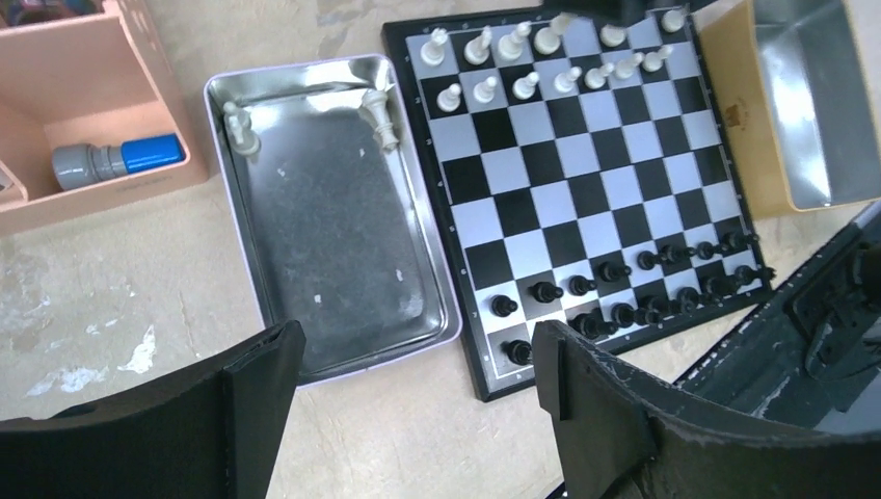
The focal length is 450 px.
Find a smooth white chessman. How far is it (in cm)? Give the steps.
Location: (432, 47)
Endpoints: (430, 64), (438, 28)
Span in the image = √((438 - 430)² + (64 - 28)²) = 37 px
Real span ≈ 2.7 cm
Depth = focal length · real span / span in the image = 450 · 2.7 / 37 = 32.8 cm
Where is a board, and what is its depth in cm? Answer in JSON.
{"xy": [582, 177], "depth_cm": 35.0}
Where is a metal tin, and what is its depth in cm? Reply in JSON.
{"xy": [328, 197], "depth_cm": 31.4}
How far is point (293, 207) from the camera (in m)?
0.307
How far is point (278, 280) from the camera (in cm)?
30.0
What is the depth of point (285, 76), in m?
0.279
